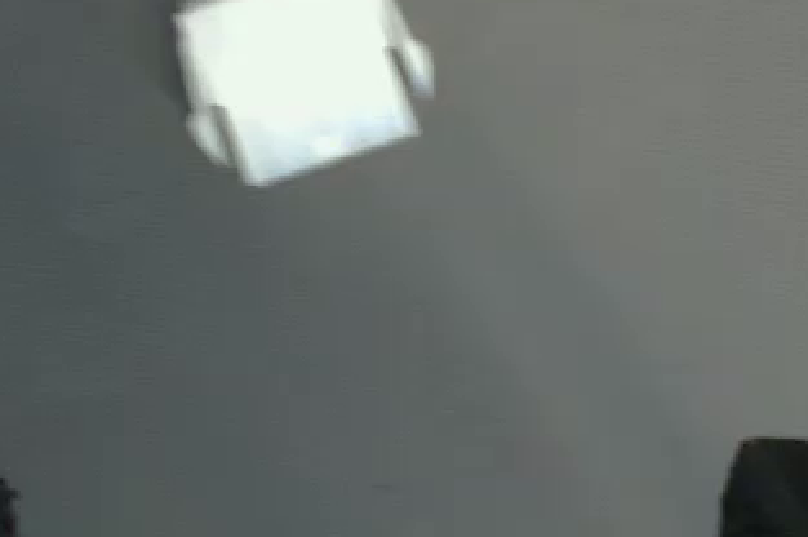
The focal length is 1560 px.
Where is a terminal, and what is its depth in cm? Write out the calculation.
Position in the image: (295, 70)
Endpoints: (186, 109), (408, 32)
Size in pixels = √((408 − 186)² + (109 − 32)²) = 235 px
Actual size ≈ 3.1 cm
Depth = focal length × actual size ÷ size in pixels = 1560 × 3.1 ÷ 235 = 20.6 cm
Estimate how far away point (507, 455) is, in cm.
22.2
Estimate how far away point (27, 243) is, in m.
0.214
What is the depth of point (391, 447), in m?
0.221
